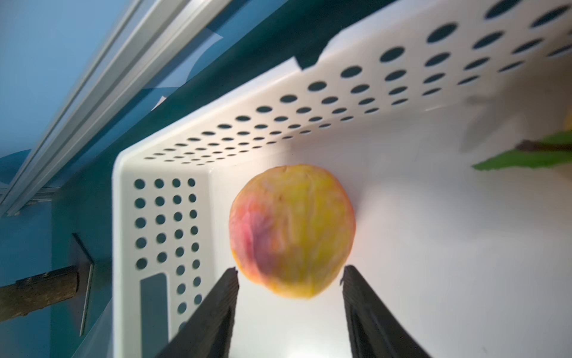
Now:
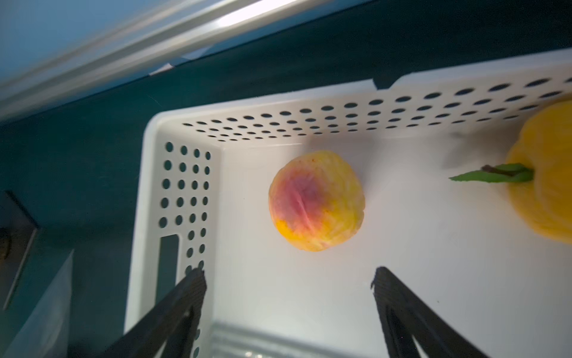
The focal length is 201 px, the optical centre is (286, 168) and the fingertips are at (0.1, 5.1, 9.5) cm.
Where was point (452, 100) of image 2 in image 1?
[432, 52]
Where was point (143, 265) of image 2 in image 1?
[122, 313]
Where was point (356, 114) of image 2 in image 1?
[307, 106]
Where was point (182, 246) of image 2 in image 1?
[171, 284]
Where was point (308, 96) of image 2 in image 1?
[231, 101]
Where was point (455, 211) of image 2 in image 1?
[491, 212]
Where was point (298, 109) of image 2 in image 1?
[233, 119]
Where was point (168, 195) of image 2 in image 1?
[144, 234]
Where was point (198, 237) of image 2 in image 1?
[190, 270]
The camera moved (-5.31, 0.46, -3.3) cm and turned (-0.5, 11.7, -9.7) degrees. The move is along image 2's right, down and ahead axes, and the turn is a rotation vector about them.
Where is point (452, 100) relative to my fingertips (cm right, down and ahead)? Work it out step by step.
Same point in image 1: (432, 52)
Lens distortion: small
Without the rotation = (432, 52) rotated by (0.5, -11.7, 9.7) degrees = (392, 84)
Shift in x = 392 − 452 = -60 px
Pixels from centre = 392 − 286 = 106 px
Depth = (focal length × move right − pixels from centre × move ahead) ÷ shift = (201 × (-5.31) − 106 × (-3.3)) ÷ (-60) = (-1067.31 − (-349.8)) ÷ (-60) = -717.51 ÷ (-60) = 12.0 cm
Right of the camera ≈ 10.0 cm
Down from the camera ≈ -3.8 cm
From the fingertips = (right, down, depth) − fingertips = (10.0, -3.8, 12.0) − (0.1, 5.1, 9.5) = (9.9, -8.9, 2.5) cm
Between the fingers? no
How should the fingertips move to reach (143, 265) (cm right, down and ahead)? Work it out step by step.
Same point in image 1: (122, 313)
Lens distortion: small
Without the rotation = (122, 313) rotated by (0.5, -11.7, 9.7) degrees = (10, 305)
Shift in x = 10 − 143 = -133 px
Pixels from centre = 10 − 286 = -276 px
Depth = (focal length × move right − pixels from centre × move ahead) ÷ shift = (201 × (-5.31) − (-276) × (-3.3)) ÷ (-133) = (-1067.31 − 910.8) ÷ (-133) = -1978.11 ÷ (-133) = 14.9 cm
Right of the camera ≈ -10.6 cm
Down from the camera ≈ 6.7 cm
From the fingertips = (right, down, depth) − fingertips = (-10.6, 6.7, 14.9) − (0.1, 5.1, 9.5) = (-10.7, 1.6, 5.4) cm
Between the fingers? no
